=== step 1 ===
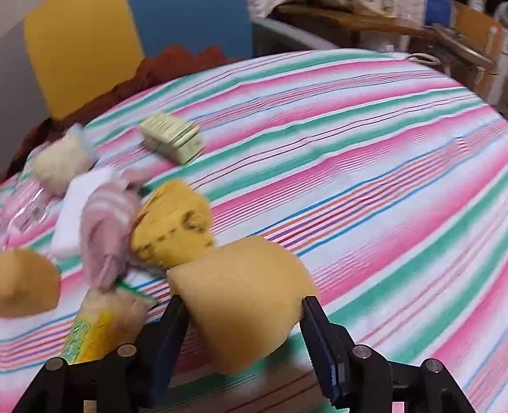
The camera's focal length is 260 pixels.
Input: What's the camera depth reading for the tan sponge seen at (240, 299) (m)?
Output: 0.104 m.
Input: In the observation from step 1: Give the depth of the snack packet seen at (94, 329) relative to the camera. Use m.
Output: 0.126 m.
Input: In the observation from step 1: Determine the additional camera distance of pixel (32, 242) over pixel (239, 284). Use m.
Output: 0.091 m.
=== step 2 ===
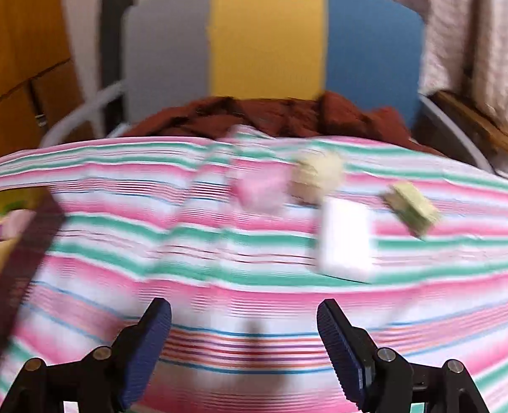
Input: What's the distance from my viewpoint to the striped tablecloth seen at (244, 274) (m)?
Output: 0.223 m.
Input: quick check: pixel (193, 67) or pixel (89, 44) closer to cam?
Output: Pixel (193, 67).
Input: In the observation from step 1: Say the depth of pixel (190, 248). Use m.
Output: 0.142 m.
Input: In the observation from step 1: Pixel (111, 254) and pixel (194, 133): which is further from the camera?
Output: Pixel (194, 133).
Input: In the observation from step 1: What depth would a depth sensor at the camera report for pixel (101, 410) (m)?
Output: 0.040 m.
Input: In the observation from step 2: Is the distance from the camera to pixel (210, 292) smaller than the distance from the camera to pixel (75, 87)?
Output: Yes.
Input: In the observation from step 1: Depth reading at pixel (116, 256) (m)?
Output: 0.138 m.
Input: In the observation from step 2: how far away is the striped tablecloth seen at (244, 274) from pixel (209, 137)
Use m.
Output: 0.443 m.
